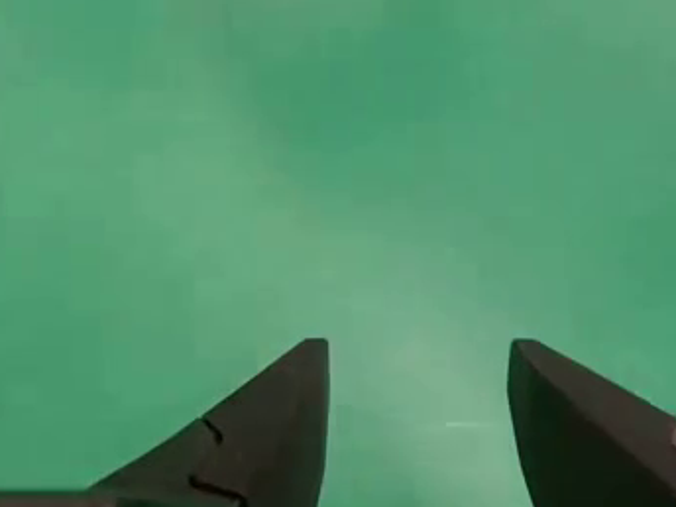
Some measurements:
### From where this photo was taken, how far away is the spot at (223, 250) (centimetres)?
21.2 cm

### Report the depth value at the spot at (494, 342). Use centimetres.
19.5 cm

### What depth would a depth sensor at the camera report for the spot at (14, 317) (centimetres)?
20.3 cm

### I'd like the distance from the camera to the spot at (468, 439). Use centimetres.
18.2 cm

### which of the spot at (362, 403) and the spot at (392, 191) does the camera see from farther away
the spot at (392, 191)

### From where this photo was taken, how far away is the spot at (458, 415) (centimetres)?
18.5 cm

